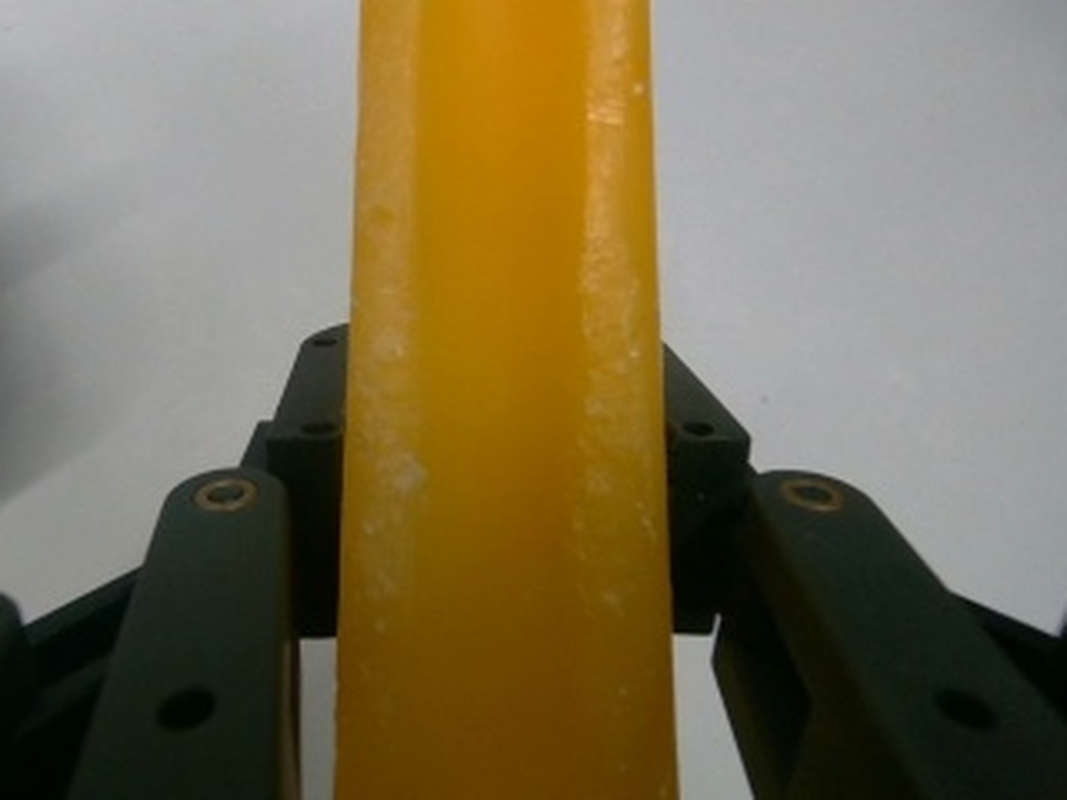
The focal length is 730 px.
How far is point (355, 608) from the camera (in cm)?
7.2
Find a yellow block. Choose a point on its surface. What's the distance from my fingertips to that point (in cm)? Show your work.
Where the fingertips would meet: pixel (462, 369), depth ≈ 10.8 cm
Yellow block: pixel (505, 591), depth ≈ 7.0 cm
Forward = object depth - fingertip depth = 7.0 - 10.8 = -3.8 cm
Right of the fingertips ≈ 0.3 cm
Down from the fingertips ≈ 2.3 cm
Distance = sqrt(forward^2 + right^2 + down^2) = sqrt((-3.8)^2 + 0.3^2 + 2.3^2) = 4.5 cm
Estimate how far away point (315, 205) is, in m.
0.206
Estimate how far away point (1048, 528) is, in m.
0.227
